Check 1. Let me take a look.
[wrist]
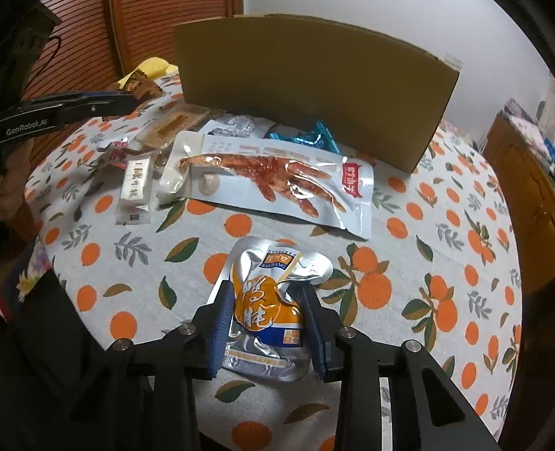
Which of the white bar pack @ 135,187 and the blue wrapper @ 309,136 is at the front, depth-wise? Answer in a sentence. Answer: Out of the white bar pack @ 135,187 and the blue wrapper @ 309,136, closest to the camera is the white bar pack.
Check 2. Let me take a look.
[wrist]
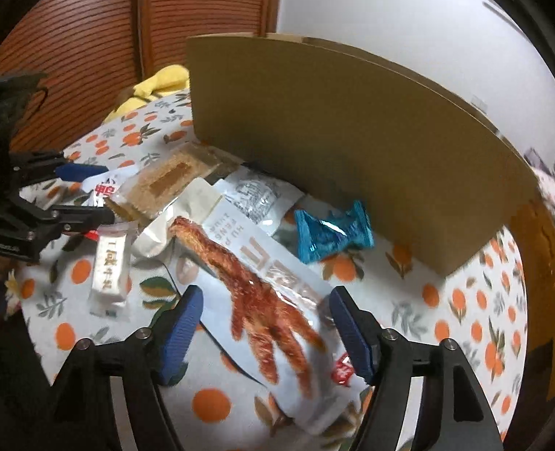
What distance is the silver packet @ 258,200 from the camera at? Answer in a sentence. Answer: The camera is separated from the silver packet @ 258,200 by 160 millimeters.
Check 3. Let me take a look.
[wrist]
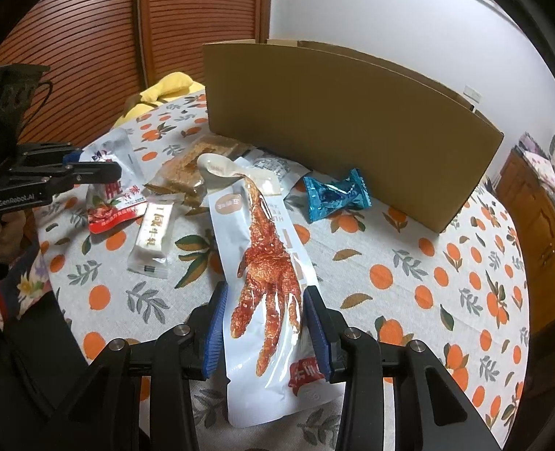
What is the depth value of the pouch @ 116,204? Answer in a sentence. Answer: In this image, the depth of the pouch @ 116,204 is roughly 160 millimeters.
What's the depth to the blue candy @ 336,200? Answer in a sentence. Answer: From the lens, the blue candy @ 336,200 is about 181 millimeters away.
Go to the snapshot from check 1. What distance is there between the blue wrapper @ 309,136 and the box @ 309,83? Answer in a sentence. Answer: Between the blue wrapper @ 309,136 and the box @ 309,83, the distance is 54 millimeters.
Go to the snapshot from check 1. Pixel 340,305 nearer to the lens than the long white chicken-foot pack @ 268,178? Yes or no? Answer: yes
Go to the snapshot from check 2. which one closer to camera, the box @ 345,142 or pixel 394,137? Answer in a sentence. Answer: Between the box @ 345,142 and pixel 394,137, the one more in the foreground is pixel 394,137.
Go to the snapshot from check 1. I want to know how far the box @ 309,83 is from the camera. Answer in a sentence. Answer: From where the picture was taken, the box @ 309,83 is about 180 millimeters away.
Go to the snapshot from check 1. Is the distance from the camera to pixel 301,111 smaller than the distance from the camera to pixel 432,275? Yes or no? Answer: no
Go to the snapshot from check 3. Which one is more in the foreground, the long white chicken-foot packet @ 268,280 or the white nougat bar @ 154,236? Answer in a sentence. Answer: The long white chicken-foot packet @ 268,280 and the white nougat bar @ 154,236 differ in depth, and the closer of them is the long white chicken-foot packet.
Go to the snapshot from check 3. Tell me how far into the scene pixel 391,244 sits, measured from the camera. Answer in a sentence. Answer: Pixel 391,244 has a depth from the camera of 173 millimeters.
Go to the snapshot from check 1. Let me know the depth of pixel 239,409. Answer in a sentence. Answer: Seen from the camera, pixel 239,409 lies at a depth of 88 millimeters.
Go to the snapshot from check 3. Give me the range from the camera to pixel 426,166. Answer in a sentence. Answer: The camera is separated from pixel 426,166 by 155 millimeters.
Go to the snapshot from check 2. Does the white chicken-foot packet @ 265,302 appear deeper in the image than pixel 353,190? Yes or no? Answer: no
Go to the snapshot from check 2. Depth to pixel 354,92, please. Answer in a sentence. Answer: From where the picture was taken, pixel 354,92 is about 114 millimeters away.
